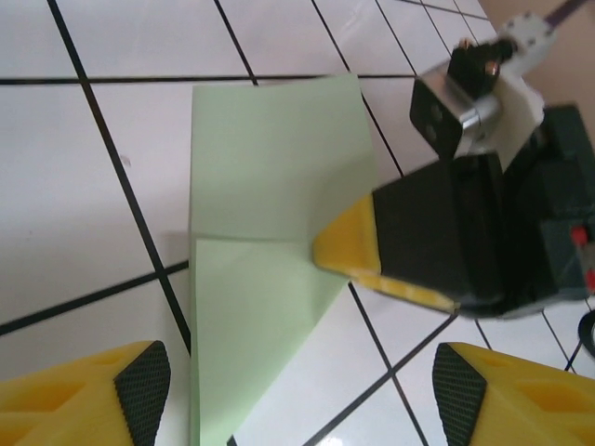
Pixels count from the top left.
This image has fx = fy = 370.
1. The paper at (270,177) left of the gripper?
Yes
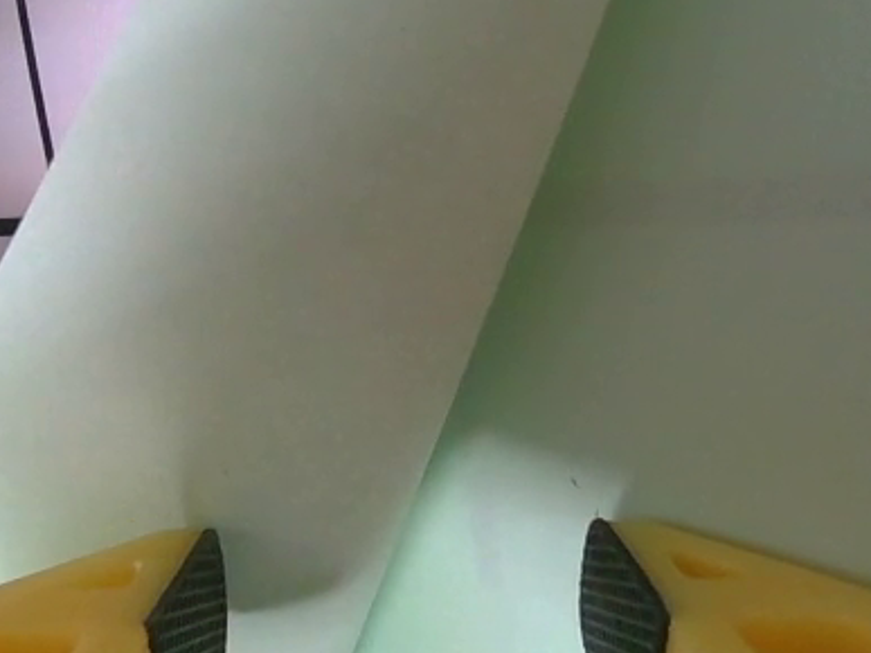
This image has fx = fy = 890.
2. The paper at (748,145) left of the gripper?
No
